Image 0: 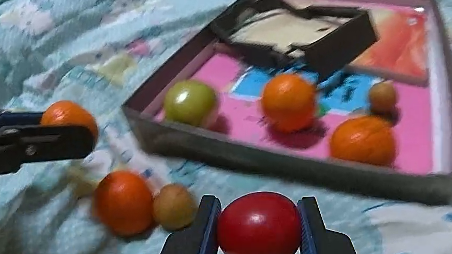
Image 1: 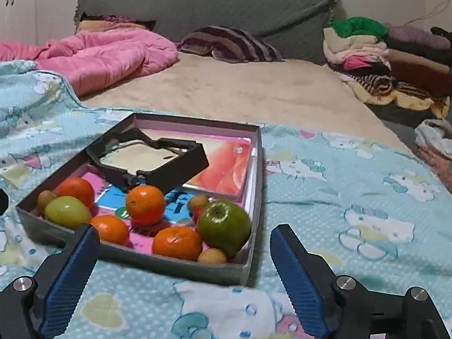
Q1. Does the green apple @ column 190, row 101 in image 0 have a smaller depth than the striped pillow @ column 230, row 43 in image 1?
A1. Yep

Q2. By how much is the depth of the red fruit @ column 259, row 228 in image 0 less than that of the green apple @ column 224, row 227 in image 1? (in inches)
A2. 4.1

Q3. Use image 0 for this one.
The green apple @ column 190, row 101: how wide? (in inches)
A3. 1.5

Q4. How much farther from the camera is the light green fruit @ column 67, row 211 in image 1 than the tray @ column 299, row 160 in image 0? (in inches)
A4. 2.3

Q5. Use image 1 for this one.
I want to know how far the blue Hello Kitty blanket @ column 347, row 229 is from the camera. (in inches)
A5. 9.6

